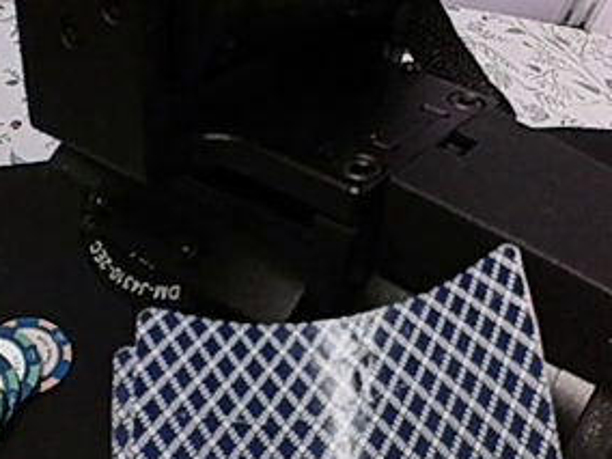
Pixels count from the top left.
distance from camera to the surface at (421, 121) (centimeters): 13
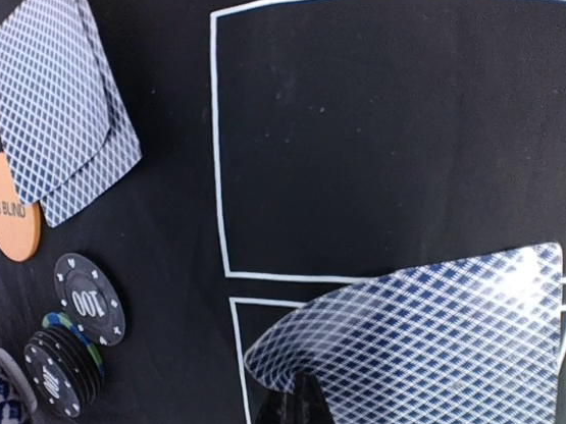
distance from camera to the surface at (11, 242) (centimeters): 12
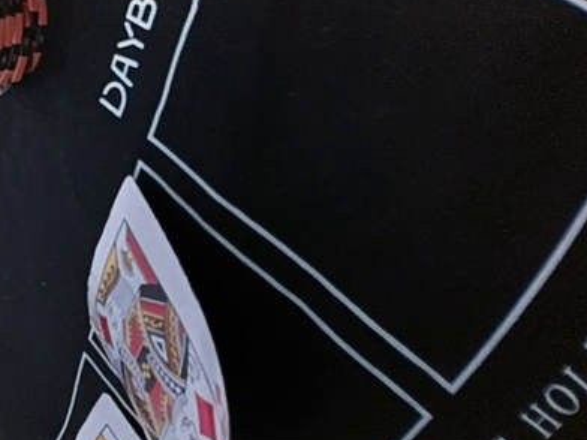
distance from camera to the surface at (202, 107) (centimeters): 11
